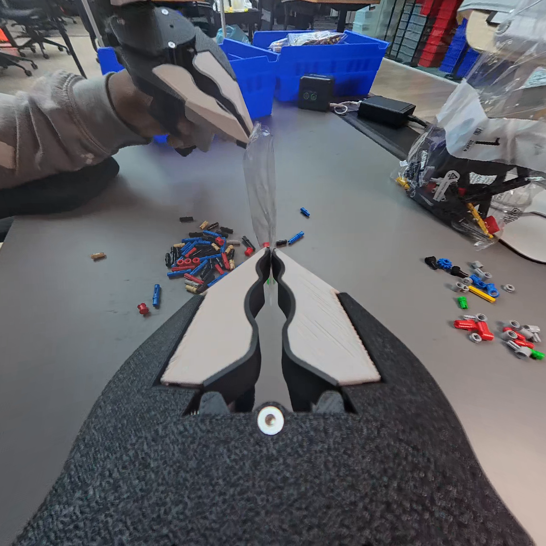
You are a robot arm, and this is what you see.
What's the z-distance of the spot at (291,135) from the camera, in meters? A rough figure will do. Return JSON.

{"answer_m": 0.46}

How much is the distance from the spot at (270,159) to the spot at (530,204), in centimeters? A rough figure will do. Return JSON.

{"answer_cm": 41}

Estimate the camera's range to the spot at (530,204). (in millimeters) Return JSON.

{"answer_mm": 316}

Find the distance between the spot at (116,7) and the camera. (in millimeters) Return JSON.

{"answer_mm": 198}

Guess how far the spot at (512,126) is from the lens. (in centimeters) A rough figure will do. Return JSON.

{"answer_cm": 21}

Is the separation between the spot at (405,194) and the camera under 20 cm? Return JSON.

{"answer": false}

